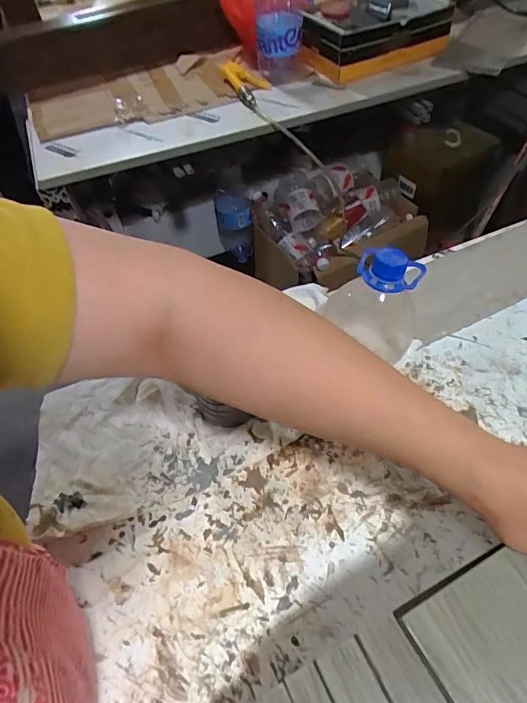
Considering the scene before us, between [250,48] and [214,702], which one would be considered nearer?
[214,702]

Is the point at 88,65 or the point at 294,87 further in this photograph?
the point at 88,65

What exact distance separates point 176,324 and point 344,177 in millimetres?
1400

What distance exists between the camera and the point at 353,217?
52.33 inches

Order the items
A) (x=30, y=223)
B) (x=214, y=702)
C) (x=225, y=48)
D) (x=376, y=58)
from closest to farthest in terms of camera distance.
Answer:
(x=30, y=223), (x=214, y=702), (x=376, y=58), (x=225, y=48)

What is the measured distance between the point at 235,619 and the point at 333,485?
137mm

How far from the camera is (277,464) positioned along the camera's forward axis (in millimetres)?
425

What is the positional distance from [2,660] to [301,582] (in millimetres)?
235

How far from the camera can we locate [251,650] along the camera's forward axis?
0.334 meters

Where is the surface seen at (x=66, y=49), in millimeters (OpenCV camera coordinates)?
(-576, -883, 1292)

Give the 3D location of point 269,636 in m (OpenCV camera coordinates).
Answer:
(0.004, 0.218, 0.338)

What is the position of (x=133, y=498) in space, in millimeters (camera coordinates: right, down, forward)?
(-118, 134, 403)

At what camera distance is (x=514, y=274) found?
556mm

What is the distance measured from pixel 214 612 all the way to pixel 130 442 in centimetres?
18.0

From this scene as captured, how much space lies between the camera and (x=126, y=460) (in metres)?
0.437

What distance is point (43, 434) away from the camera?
18.48 inches

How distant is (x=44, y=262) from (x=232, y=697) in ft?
1.053

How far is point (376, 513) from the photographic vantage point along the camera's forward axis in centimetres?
39.0

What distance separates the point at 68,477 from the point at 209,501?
143 mm

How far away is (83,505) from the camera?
405mm

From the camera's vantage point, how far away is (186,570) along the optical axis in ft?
1.215

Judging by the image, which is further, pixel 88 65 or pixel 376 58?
pixel 88 65

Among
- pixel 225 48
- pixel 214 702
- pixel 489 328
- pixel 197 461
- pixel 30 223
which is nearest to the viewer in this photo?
pixel 30 223
